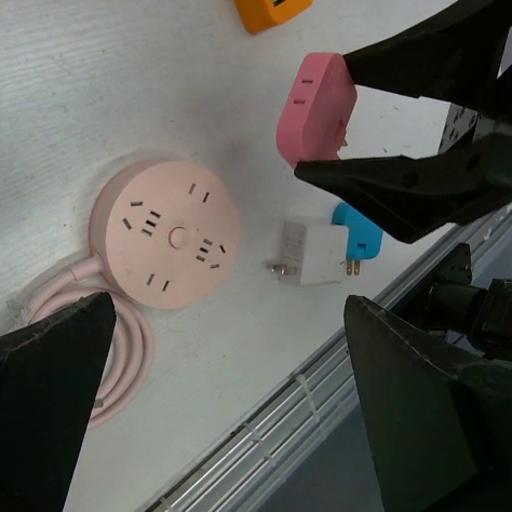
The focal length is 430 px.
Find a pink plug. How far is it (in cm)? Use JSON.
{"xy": [317, 115], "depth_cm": 23.6}
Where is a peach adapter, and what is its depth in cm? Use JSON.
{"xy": [165, 228], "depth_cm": 27.7}
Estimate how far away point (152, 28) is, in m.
0.276
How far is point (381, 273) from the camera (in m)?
0.488
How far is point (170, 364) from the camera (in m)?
0.334
